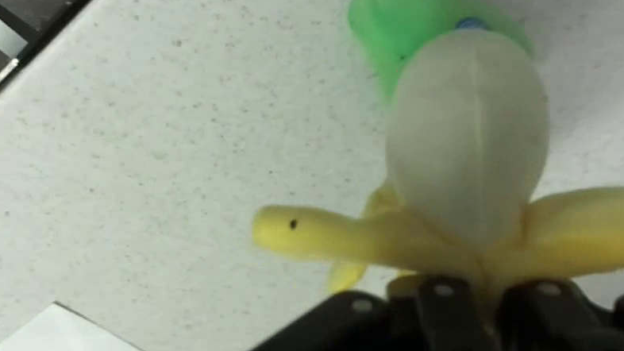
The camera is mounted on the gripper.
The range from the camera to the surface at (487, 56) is 14.8 cm.
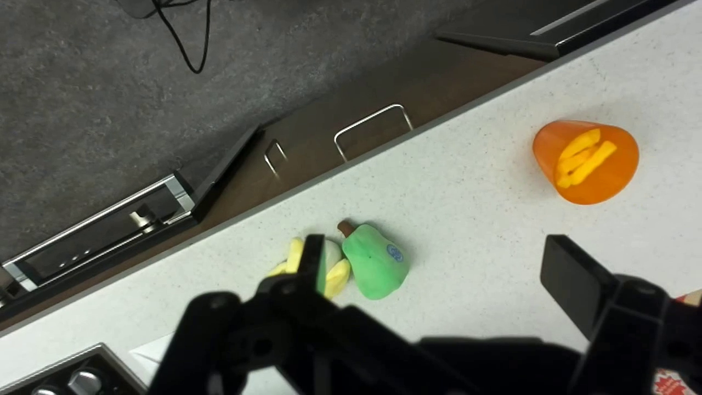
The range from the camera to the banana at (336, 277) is 46.4 cm.
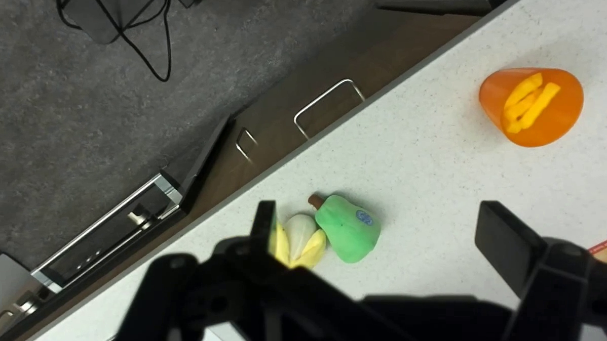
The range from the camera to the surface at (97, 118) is 138.0 cm.
